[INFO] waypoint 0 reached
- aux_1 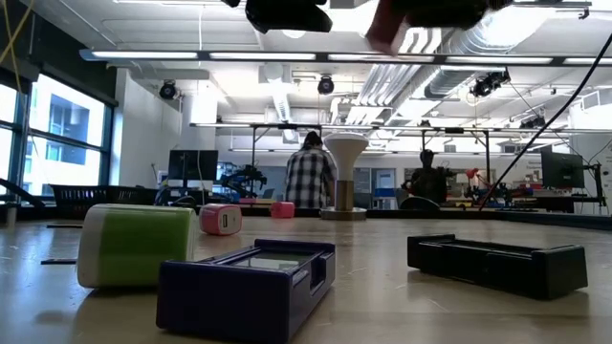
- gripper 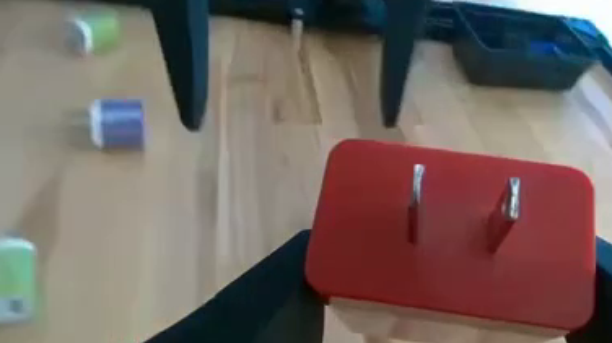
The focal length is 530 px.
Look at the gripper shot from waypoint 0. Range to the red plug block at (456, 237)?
around 9 cm

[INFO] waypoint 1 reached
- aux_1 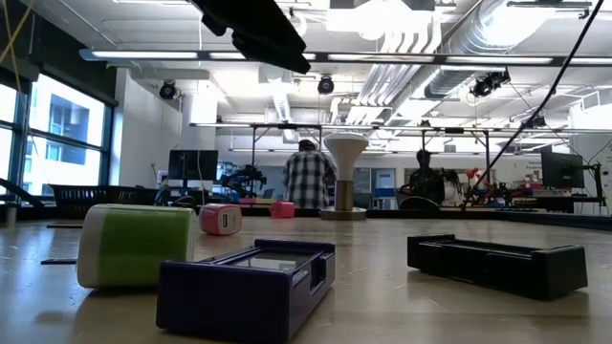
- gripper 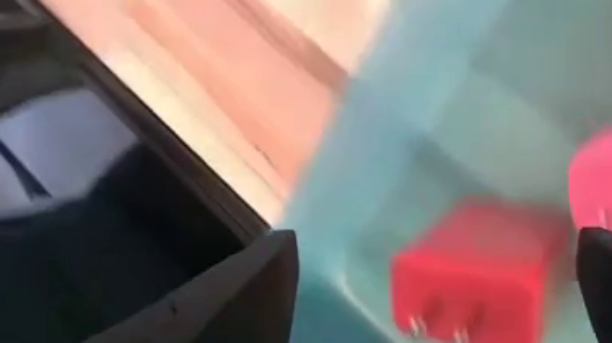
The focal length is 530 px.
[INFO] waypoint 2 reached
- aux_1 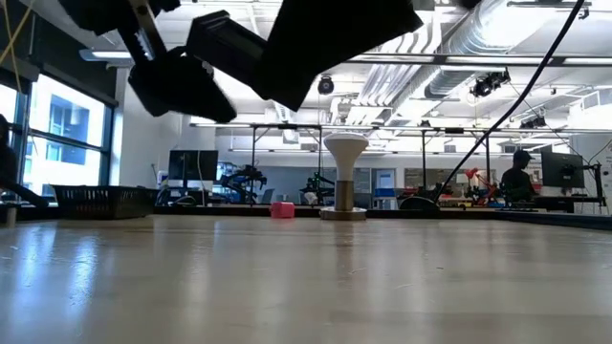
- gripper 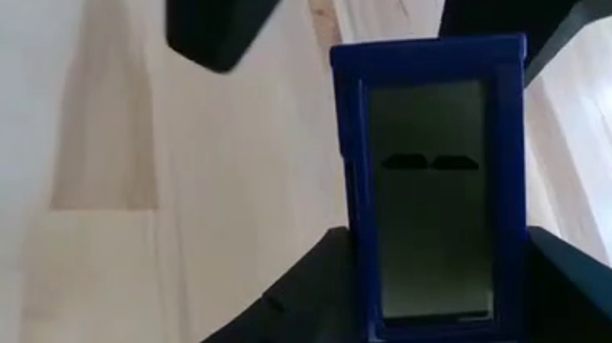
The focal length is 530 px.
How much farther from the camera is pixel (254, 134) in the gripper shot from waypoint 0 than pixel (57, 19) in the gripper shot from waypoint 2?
26 cm

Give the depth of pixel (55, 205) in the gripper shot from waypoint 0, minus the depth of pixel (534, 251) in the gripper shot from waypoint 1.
22 cm

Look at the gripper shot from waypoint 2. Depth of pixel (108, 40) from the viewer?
around 20 cm

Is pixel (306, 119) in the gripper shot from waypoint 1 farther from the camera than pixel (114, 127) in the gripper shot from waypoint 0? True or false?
false

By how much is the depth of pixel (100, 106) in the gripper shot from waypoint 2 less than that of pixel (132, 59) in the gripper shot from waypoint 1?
12 cm

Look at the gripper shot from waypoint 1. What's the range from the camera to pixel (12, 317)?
around 53 cm

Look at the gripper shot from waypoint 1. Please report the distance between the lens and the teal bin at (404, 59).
around 21 cm

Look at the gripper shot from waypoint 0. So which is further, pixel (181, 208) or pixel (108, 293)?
pixel (181, 208)

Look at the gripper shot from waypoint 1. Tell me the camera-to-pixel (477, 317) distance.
around 15 cm

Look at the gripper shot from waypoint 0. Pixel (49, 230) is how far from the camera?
around 36 cm

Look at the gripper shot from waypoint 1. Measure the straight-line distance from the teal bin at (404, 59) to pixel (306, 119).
around 6 cm

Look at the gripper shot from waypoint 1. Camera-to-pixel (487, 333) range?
around 15 cm

